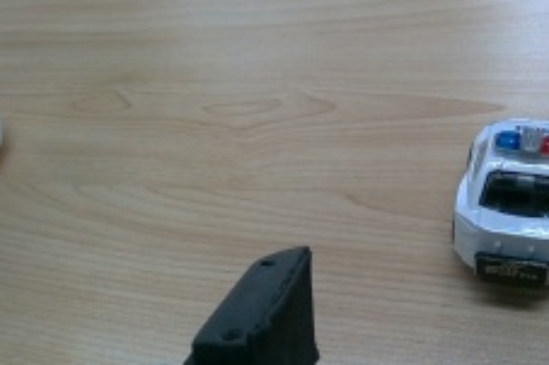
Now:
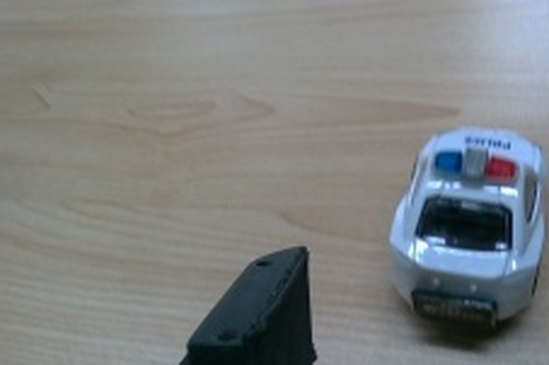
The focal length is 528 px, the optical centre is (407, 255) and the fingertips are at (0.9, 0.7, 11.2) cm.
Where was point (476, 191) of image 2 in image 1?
[533, 166]
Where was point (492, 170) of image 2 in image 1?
[546, 147]
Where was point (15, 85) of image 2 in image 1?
[99, 87]
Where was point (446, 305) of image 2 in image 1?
[506, 266]
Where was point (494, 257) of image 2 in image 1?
out of view
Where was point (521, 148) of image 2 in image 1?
out of view
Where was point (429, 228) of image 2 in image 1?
[491, 199]
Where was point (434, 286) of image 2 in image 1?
[495, 248]
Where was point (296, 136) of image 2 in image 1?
[357, 129]
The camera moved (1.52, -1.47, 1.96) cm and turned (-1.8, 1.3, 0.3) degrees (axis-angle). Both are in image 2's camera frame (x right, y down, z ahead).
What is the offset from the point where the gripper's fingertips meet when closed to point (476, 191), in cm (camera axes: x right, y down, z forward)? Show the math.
In image 1: (533, 166)
Lens distortion: small
With the camera's turn undone = (533, 166) rotated by (1.8, -1.3, -0.3) degrees = (521, 149)
Disparity in x = 521 - 476 = 45 px
Pixels from centre = 521 - 407 = 114 px
Depth = (focal length · move right - pixels from centre · move ahead) / disparity = (528 · 1.52 - 114 · 1.96) / 45 = (802.56 - 223.44) / 45 = 579.12 / 45 = 12.9 cm
Right of the camera = (x - centre x) · depth / focal length = (476 - 407) · 12.9 / 528 = 1.7 cm
Down from the camera = (y - centre y) · depth / focal length = (191 - 255) · 12.9 / 528 = -1.6 cm
Offset = (right, down, depth) - fingertips = (1.7, -1.6, 12.9) - (0.9, 0.7, 11.2) = (0.8, -2.3, 1.7) cm
Is that point where the fingertips would close? no
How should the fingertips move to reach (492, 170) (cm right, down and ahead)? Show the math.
In image 1: (546, 147)
Lens distortion: small
With the camera's turn undone = (546, 147) rotated by (1.8, -1.3, -0.3) degrees = (534, 130)
Disparity in x = 534 - 492 = 42 px
Pixels from centre = 534 - 407 = 127 px
Depth = (focal length · move right - pixels from centre · move ahead) / disparity = (528 · 1.52 - 127 · 1.96) / 42 = (802.56 - 248.92) / 42 = 553.64 / 42 = 13.2 cm
Right of the camera = (x - centre x) · depth / focal length = (492 - 407) · 13.2 / 528 = 2.1 cm
Down from the camera = (y - centre y) · depth / focal length = (170 - 255) · 13.2 / 528 = -2.1 cm
Offset = (right, down, depth) - fingertips = (2.1, -2.1, 13.2) - (0.9, 0.7, 11.2) = (1.2, -2.8, 2.0) cm
Is that point where the fingertips would close? no
